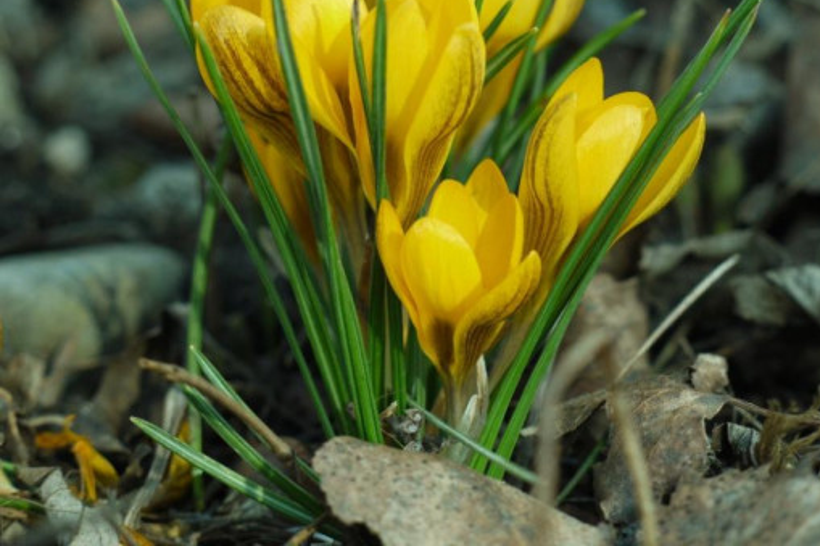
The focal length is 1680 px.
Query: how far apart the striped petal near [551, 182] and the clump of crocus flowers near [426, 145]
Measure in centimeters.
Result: 2.4
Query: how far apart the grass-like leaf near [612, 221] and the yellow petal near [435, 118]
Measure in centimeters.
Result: 3.7
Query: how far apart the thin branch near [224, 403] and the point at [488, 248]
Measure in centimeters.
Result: 5.4
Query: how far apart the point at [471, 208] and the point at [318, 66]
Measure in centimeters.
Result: 3.6
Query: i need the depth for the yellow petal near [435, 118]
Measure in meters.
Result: 0.287
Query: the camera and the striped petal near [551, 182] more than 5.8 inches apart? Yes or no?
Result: Yes
